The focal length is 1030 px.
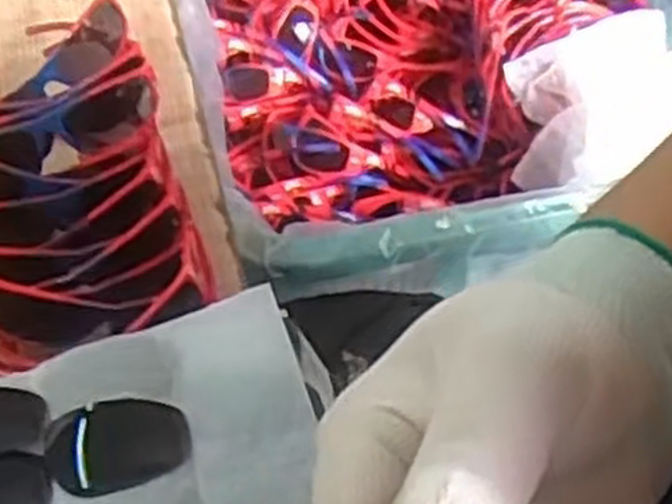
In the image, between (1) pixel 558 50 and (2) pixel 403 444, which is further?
(1) pixel 558 50

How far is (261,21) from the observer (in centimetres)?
103.2

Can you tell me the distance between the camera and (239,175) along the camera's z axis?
0.946m

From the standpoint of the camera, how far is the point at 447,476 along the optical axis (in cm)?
21.0

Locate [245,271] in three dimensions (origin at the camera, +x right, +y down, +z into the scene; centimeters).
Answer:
(-5.7, 1.2, 64.1)

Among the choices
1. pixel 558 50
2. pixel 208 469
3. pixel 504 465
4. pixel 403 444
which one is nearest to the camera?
pixel 504 465

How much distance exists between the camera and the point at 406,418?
0.246m

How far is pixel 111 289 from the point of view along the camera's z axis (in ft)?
1.734

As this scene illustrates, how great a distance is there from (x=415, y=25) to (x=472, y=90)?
0.288 ft

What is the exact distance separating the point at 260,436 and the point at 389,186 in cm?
54.7

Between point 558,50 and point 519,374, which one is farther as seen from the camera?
point 558,50

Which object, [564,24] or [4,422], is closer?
[4,422]

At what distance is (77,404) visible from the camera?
42.5 cm

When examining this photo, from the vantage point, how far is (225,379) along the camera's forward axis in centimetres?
42.6

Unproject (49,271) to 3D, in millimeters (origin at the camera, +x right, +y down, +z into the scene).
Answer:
(-147, 10, 523)

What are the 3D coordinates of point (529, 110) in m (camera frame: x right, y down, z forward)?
(0.161, -0.118, 0.857)

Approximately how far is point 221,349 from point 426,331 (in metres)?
0.187

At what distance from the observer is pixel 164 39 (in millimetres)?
752

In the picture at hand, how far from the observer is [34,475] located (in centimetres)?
41.5

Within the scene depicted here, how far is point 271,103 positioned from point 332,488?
0.793 meters

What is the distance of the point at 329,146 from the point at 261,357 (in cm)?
48.1

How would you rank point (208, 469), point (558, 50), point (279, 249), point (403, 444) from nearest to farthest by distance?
point (403, 444)
point (208, 469)
point (279, 249)
point (558, 50)

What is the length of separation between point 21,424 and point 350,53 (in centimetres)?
65.0
